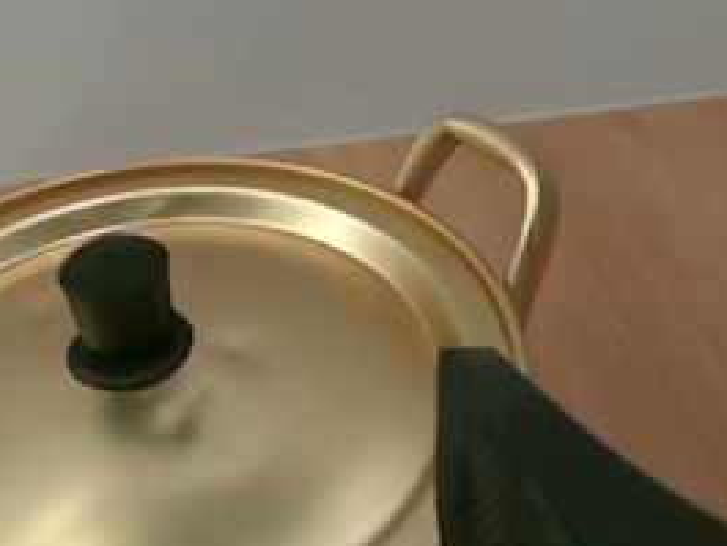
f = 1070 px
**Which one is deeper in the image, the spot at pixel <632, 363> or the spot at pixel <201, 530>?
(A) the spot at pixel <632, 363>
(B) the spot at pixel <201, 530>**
A

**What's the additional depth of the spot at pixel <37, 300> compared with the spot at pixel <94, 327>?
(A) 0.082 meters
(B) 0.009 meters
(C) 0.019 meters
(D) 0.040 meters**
D

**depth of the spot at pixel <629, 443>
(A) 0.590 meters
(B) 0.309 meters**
B

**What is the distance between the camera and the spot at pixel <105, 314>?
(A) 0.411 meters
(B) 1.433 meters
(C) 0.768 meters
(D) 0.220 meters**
D

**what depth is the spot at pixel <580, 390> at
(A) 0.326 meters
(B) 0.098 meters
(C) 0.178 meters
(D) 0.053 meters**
A

